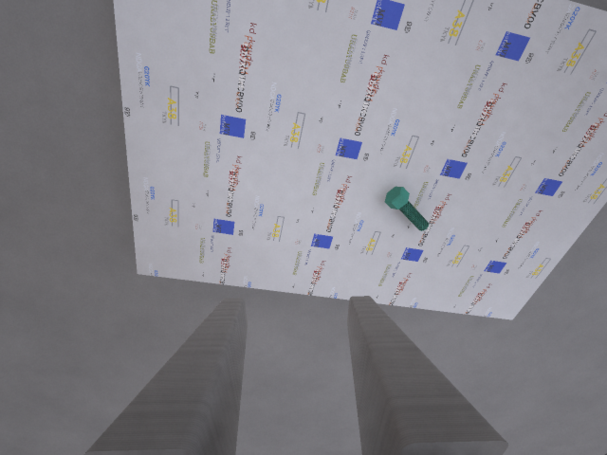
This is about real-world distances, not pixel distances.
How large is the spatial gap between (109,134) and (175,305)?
0.397 ft

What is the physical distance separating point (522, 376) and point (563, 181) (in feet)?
0.724

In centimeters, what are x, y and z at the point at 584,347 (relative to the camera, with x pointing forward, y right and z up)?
(27.2, 23.6, -10.1)

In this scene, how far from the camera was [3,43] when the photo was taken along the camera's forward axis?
0.139 meters

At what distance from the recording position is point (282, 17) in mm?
115

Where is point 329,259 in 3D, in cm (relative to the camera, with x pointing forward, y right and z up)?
(17.5, 1.4, -1.7)

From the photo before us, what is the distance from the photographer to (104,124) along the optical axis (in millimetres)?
159

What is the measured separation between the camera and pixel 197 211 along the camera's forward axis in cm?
15.6

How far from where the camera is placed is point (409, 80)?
128mm

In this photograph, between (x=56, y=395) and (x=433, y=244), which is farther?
(x=56, y=395)

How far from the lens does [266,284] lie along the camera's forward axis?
183 mm

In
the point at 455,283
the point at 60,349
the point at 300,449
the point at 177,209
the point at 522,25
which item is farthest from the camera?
the point at 300,449

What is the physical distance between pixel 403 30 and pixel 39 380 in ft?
1.164

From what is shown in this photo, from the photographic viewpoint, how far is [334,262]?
17.6cm

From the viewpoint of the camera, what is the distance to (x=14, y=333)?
235 mm

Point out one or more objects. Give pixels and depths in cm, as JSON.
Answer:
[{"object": "book", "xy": [353, 119], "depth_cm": 13.5}, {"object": "bolt", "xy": [401, 203], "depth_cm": 14.7}]

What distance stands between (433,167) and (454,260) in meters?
0.060

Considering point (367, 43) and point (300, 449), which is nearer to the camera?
point (367, 43)
